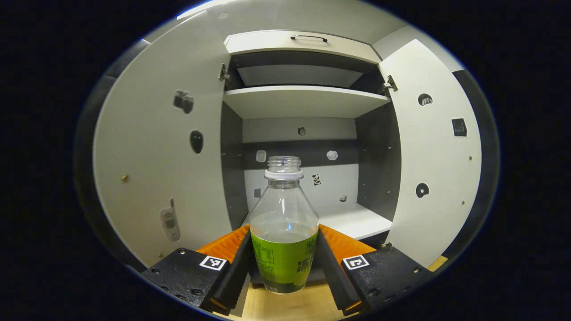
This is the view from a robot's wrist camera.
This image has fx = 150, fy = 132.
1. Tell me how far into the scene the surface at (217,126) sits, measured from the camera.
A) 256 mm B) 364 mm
A
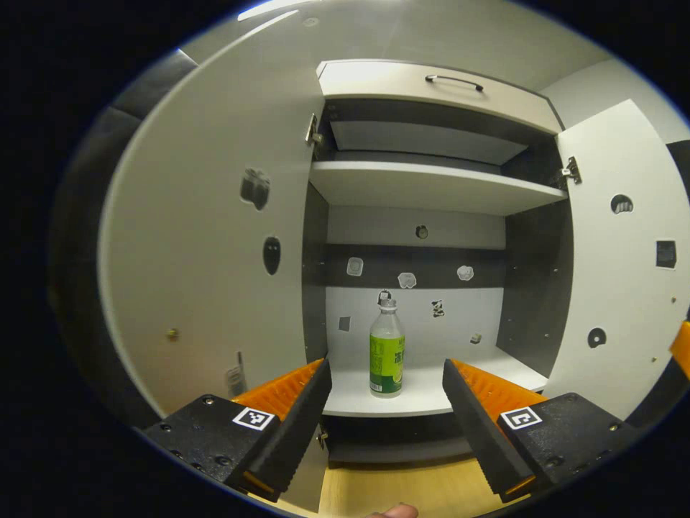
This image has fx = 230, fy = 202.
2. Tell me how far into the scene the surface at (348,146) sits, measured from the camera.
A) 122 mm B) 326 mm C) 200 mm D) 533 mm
D
